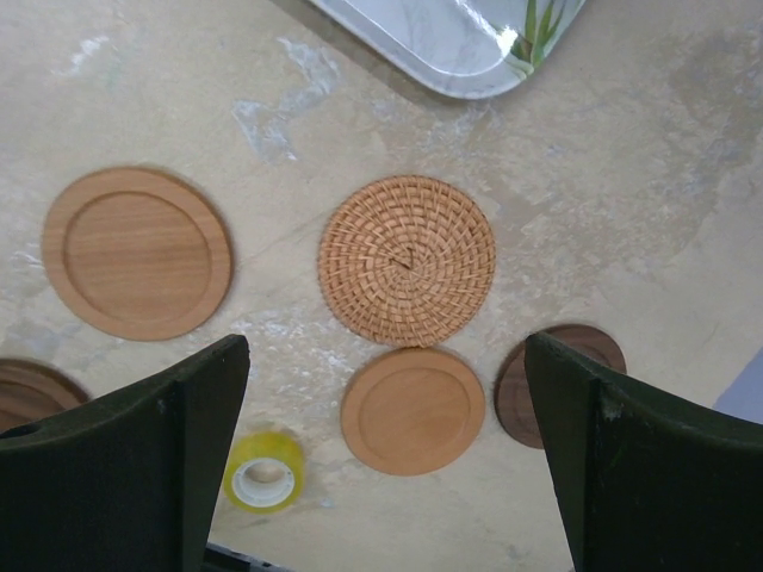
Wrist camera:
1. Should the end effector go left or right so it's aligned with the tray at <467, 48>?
right
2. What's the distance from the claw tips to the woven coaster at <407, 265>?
about 11.5 centimeters
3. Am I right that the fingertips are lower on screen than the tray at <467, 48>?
yes
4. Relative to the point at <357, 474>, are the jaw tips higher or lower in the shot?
higher
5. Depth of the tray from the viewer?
about 22.8 centimeters
